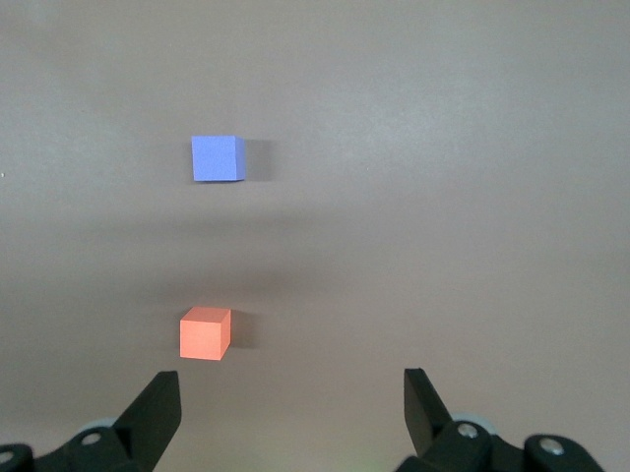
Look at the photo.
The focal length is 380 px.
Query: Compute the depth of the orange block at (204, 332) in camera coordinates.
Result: 56.5 centimetres.
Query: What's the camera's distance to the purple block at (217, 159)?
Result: 51.6 centimetres.
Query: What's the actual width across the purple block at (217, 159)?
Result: 7.4 centimetres.
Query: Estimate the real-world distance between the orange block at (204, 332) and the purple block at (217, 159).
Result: 25.4 centimetres.
